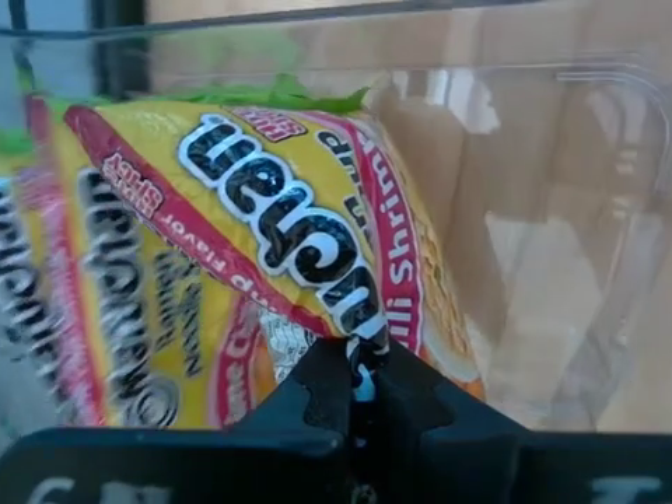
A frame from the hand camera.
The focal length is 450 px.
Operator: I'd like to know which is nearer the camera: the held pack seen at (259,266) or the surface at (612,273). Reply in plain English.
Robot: Should be the held pack seen at (259,266).
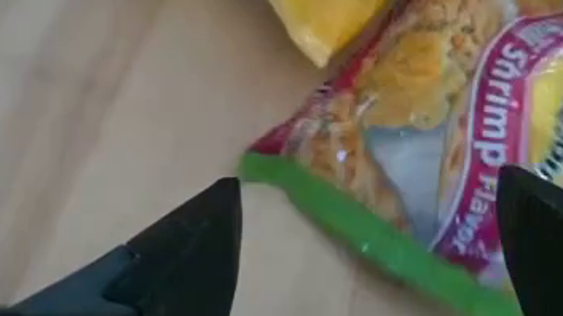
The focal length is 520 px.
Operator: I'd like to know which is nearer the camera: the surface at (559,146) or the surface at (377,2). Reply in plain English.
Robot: Should be the surface at (559,146).
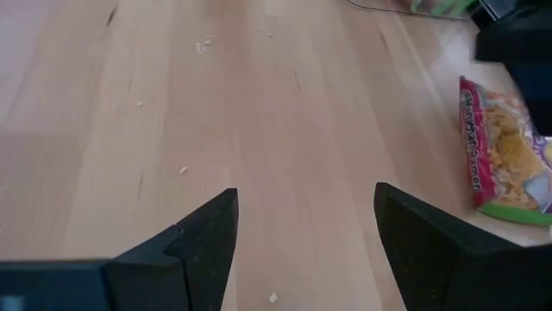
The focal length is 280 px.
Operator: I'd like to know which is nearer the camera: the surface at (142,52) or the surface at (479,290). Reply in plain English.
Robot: Should be the surface at (479,290).
